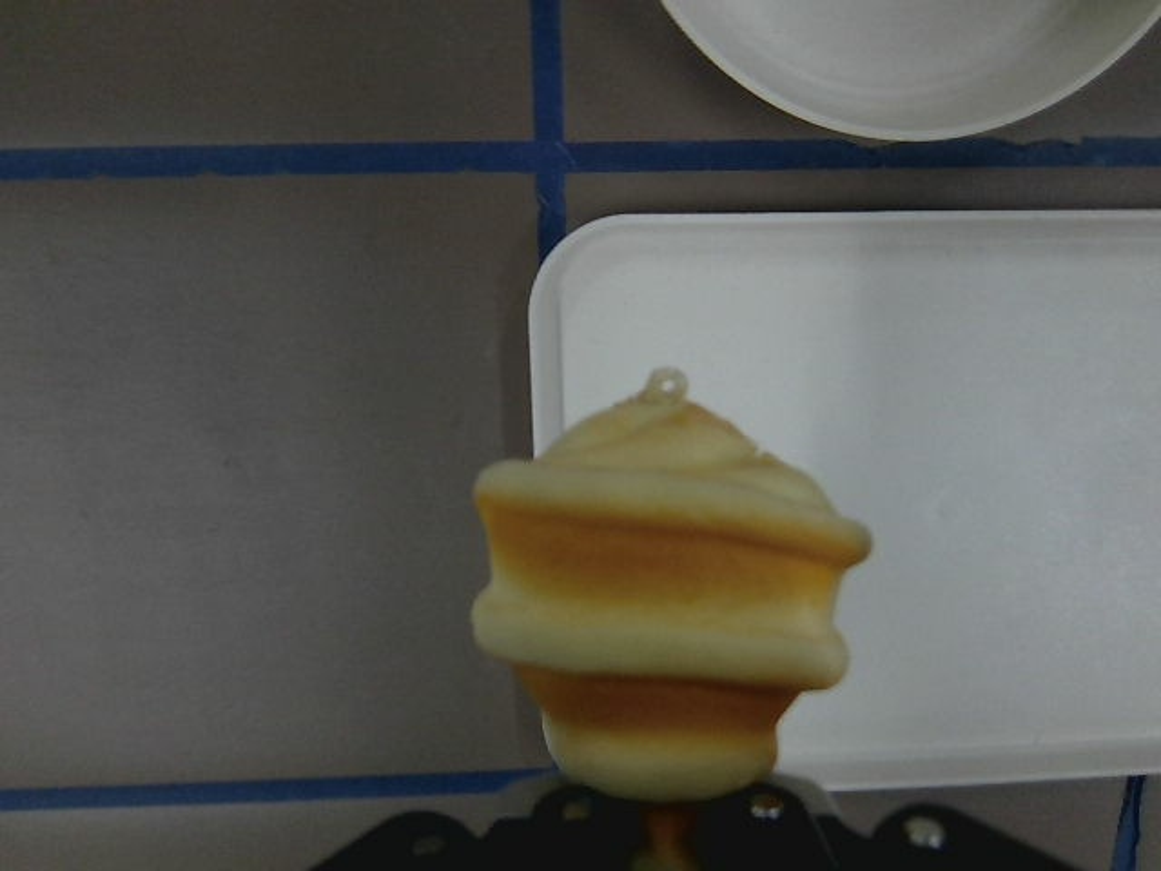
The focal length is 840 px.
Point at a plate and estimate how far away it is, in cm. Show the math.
Position in the image: (953, 367)
Opposite edges: (844, 215), (848, 788)
Apparent span = sqrt((848 - 844)**2 + (788 - 215)**2) = 573 px
Actual span ~ 22.2 cm
Distance from the camera = focal length * actual span / apparent span = 840 * 22.2 / 573 = 32.5 cm
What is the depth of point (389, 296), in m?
0.297
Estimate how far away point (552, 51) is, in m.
0.282
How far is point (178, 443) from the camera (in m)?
0.304
